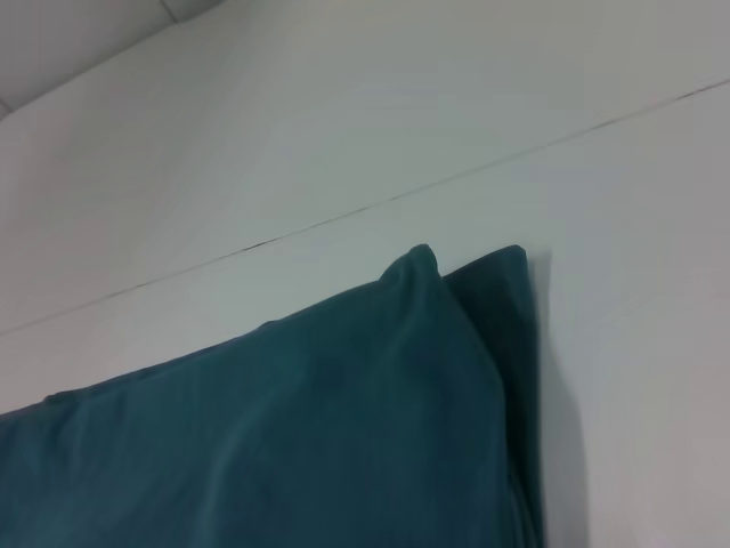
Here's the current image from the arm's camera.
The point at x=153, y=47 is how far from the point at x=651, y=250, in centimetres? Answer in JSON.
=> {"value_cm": 87.1}
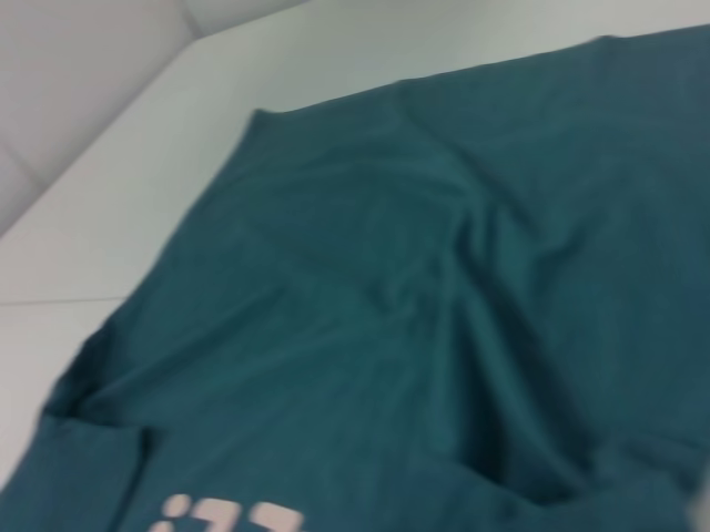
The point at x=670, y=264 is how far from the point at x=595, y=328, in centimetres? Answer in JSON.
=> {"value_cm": 5.5}
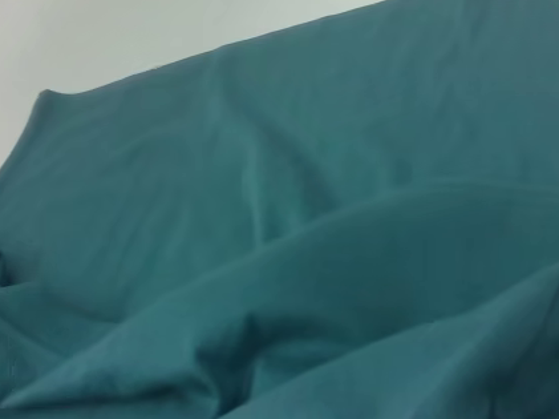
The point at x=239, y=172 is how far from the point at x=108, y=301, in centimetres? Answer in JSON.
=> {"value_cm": 10.7}
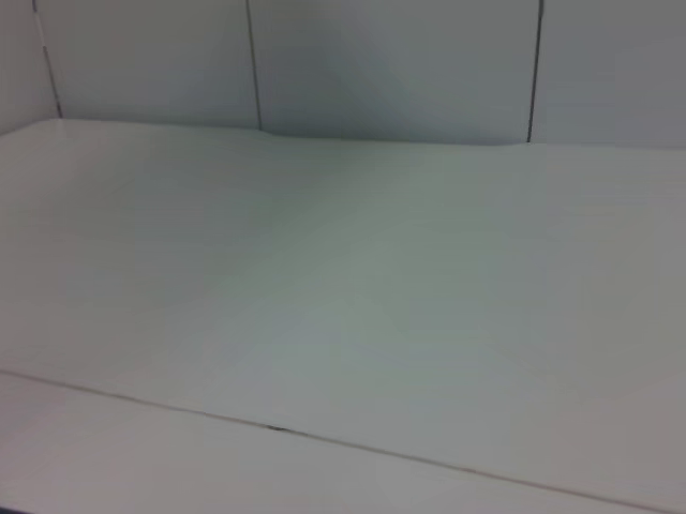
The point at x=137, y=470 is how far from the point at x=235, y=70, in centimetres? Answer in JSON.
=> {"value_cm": 69.8}
